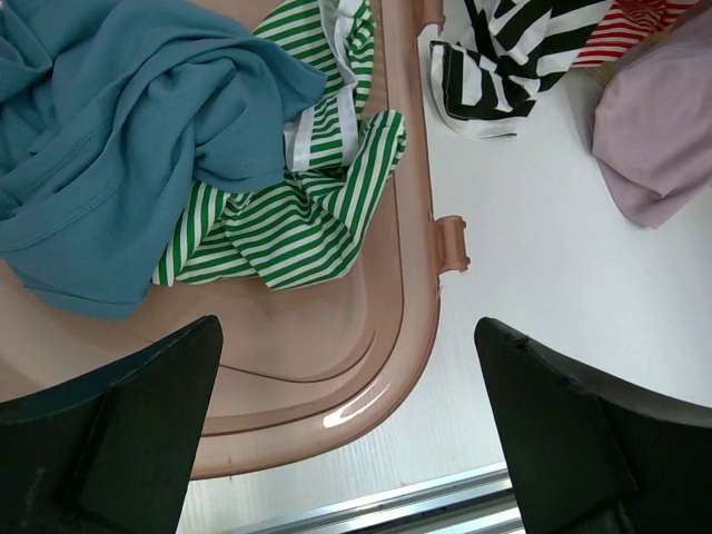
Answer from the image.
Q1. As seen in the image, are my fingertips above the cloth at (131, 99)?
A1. No.

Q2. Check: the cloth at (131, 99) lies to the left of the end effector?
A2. Yes.

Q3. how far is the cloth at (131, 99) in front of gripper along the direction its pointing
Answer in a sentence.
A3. Depth-wise, along the approach, the cloth at (131, 99) lies in front of the fingers by 18.7 centimeters.

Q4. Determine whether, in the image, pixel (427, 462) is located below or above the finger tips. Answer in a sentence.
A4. In the image, pixel (427, 462) is below the finger tips.

